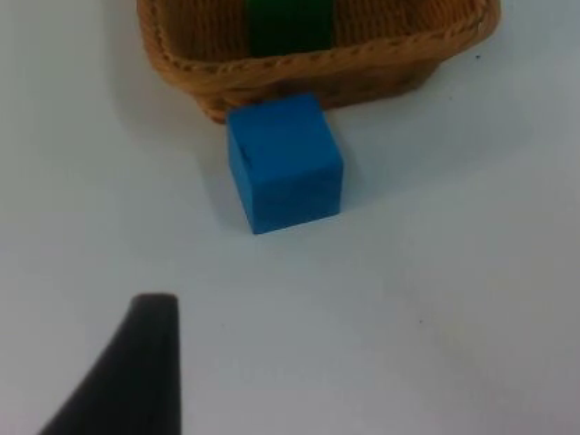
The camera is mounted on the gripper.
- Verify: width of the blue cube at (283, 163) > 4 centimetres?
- Yes.
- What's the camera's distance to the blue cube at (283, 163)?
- 427 millimetres.
